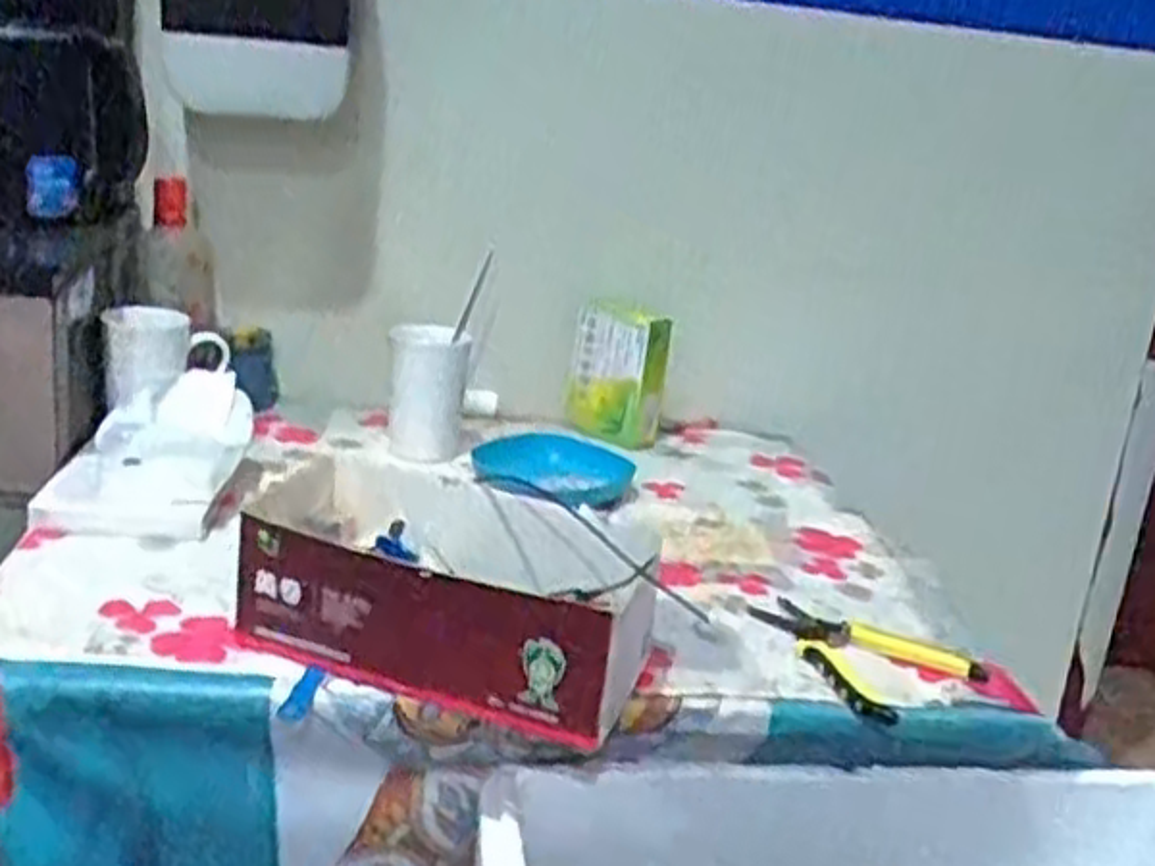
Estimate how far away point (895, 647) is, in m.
0.88
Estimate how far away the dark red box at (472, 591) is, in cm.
79.4
